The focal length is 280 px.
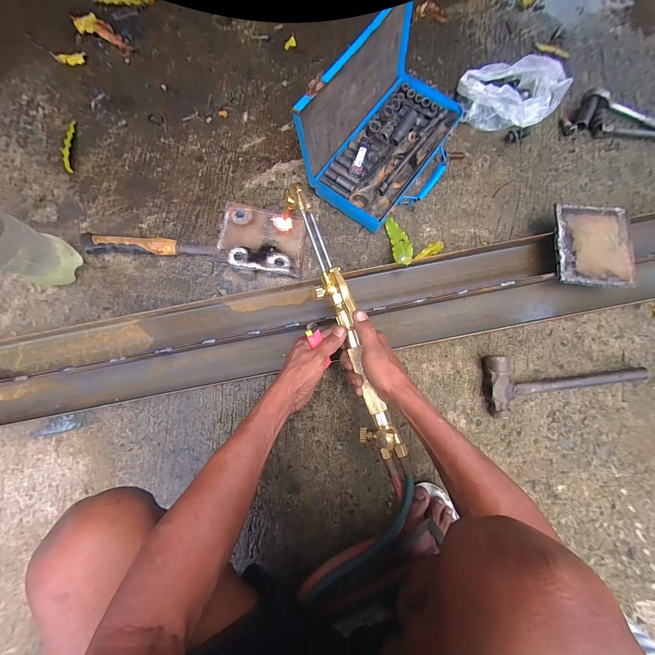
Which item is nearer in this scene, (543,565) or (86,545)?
(543,565)

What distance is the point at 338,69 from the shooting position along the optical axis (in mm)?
404

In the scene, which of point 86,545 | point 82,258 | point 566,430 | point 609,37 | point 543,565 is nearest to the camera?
point 543,565

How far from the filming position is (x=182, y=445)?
521mm

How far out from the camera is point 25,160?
569mm

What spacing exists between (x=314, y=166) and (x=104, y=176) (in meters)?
0.43

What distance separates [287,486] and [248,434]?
246 mm

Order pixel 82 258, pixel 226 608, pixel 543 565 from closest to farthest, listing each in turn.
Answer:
pixel 543 565
pixel 226 608
pixel 82 258

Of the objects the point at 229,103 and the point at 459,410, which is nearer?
the point at 459,410

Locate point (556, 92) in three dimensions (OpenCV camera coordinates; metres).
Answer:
(0.455, -0.465, 0.555)

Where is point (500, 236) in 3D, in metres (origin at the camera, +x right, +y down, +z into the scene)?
(0.329, -0.174, 0.533)

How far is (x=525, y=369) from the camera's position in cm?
49.0

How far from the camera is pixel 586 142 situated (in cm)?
55.1

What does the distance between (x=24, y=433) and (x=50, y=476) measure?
0.09 meters

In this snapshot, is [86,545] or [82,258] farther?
[82,258]

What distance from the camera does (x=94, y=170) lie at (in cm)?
56.6

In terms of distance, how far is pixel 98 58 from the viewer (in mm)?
601

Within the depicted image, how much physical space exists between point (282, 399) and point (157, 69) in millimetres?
764

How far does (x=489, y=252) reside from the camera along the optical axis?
0.50 metres

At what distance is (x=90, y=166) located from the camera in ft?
1.86

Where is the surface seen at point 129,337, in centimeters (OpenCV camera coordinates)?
(-36.8, 1.9, 52.0)

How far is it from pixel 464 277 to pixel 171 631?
1.909 ft

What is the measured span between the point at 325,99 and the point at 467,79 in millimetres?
307
